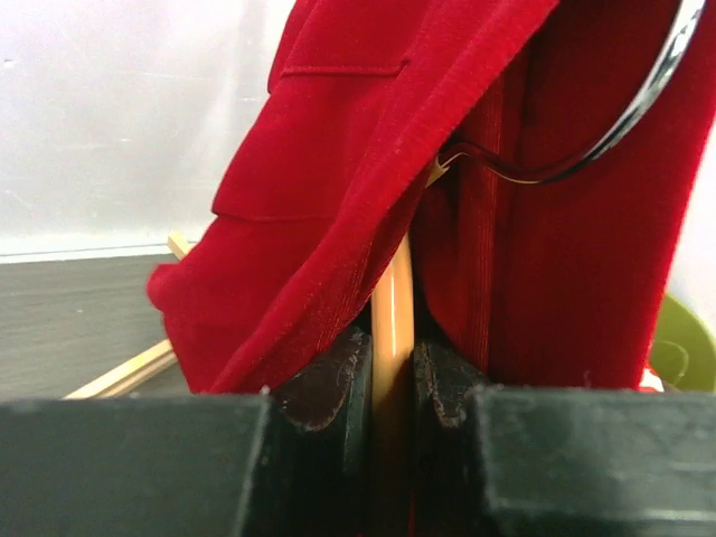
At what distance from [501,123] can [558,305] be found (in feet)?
0.14

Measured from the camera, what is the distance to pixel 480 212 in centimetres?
11.1

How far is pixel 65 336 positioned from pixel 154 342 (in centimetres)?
8.6

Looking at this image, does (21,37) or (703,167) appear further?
(703,167)

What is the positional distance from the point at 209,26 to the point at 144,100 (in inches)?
3.86

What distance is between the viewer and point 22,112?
45.8cm

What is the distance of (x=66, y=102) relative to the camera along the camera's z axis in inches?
18.21

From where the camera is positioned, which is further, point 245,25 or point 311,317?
point 245,25

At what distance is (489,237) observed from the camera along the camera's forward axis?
0.11 meters

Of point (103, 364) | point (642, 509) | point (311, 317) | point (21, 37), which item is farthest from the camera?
point (103, 364)

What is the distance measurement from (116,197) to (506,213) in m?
0.55

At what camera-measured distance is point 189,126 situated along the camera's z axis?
52.2 centimetres

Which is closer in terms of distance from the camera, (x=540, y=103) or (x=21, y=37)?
(x=540, y=103)

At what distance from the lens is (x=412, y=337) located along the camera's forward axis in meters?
0.11

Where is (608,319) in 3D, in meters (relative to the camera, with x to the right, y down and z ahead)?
(0.056, 0.011, 0.103)

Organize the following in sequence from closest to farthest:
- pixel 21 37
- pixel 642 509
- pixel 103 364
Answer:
1. pixel 642 509
2. pixel 21 37
3. pixel 103 364

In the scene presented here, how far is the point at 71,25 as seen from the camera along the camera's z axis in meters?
0.41

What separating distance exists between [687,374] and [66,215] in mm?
800

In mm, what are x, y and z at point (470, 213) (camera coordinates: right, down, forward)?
(27, -13, 113)

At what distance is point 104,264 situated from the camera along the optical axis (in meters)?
0.60

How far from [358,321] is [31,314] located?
545 mm

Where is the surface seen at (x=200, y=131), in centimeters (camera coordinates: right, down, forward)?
(-16.6, -14.6, 53.1)

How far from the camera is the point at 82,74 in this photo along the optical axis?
44.8 cm
